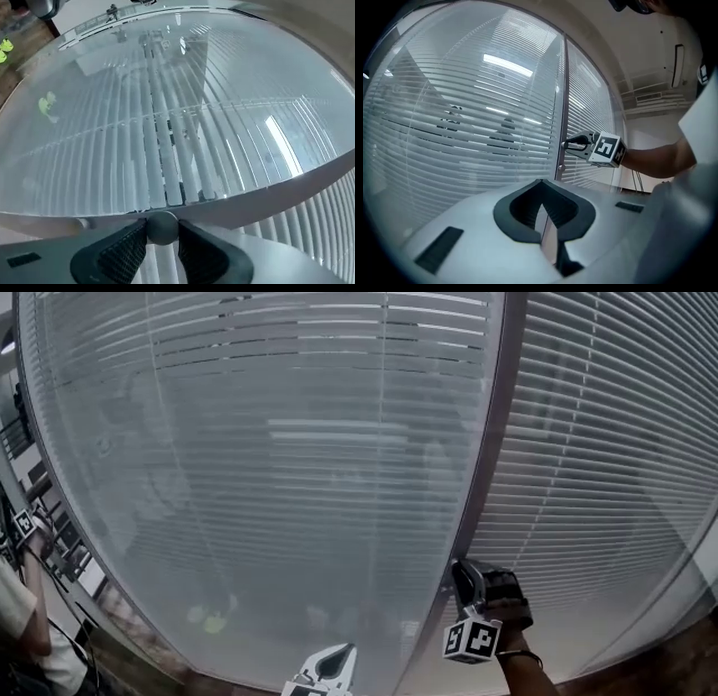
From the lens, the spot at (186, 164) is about 15.8 centimetres away.
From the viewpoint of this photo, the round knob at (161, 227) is 9.7 centimetres away.
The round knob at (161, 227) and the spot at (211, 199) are 6.3 centimetres apart.
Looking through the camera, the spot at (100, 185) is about 14.1 centimetres away.
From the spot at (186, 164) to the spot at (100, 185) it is 11.7 centimetres.
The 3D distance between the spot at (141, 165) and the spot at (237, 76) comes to 27.8 centimetres.
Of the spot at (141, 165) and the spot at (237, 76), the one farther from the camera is the spot at (237, 76).
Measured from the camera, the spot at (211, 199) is 13.0 centimetres away.
